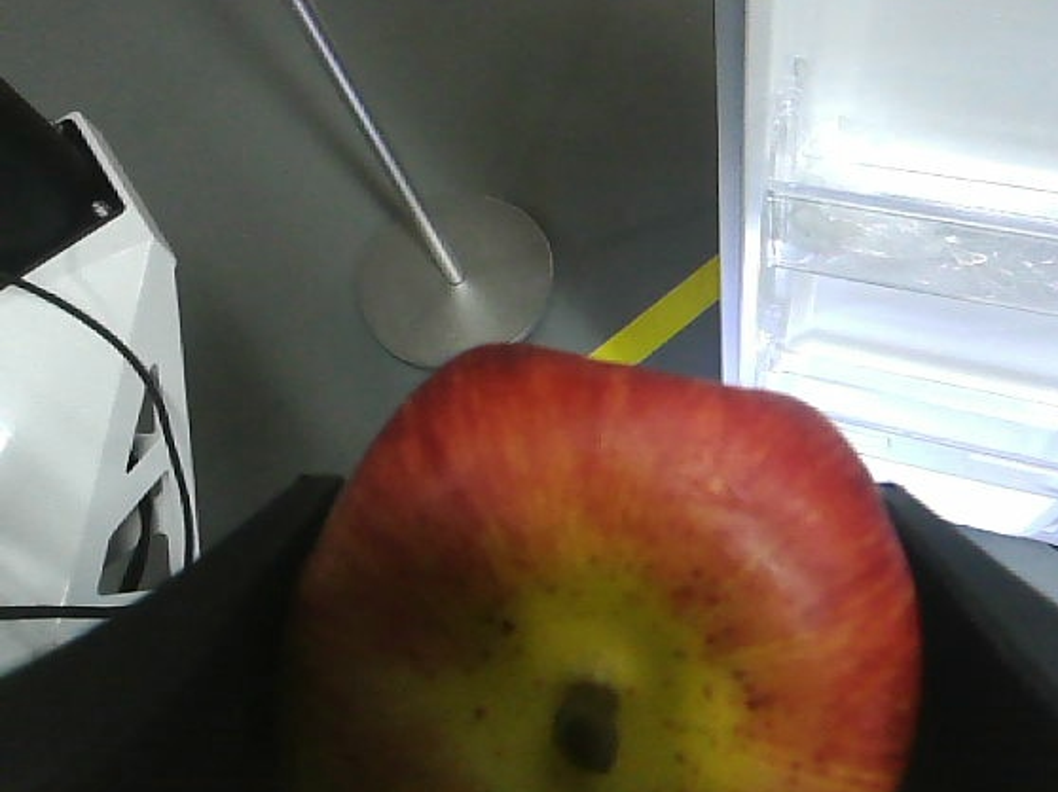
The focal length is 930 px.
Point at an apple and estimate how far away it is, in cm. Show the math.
Position in the image: (607, 592)
Edge pixels: (306, 571), (909, 571)
Apparent span = 909 - 306 = 603 px
Actual span ≈ 6.0 cm
Distance = focal length × actual span / apparent span = 930 × 6.0 / 603 = 9.3 cm
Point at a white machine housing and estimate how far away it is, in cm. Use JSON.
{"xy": [86, 402], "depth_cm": 56.9}
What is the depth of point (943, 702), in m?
0.090
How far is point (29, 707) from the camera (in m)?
0.067
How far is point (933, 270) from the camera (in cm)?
47.8
